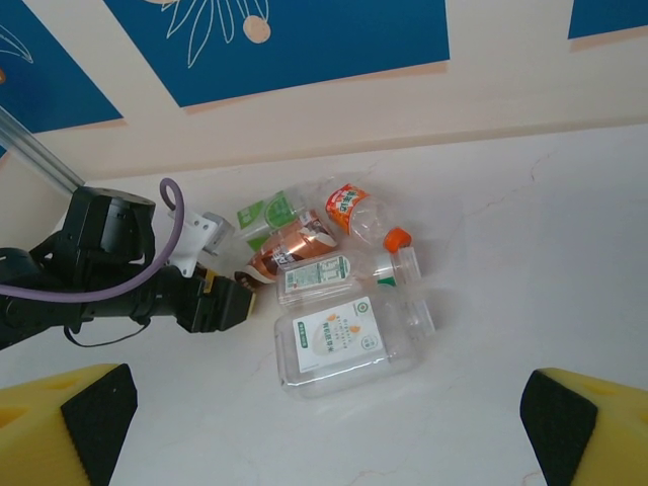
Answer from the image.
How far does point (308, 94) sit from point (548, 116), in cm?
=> 32.2 cm.
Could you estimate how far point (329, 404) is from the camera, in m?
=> 0.418 m.
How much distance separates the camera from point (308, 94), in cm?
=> 56.5 cm.
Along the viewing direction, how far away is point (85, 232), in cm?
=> 34.8 cm.
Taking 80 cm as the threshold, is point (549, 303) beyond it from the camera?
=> No.
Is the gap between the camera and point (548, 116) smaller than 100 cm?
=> Yes.
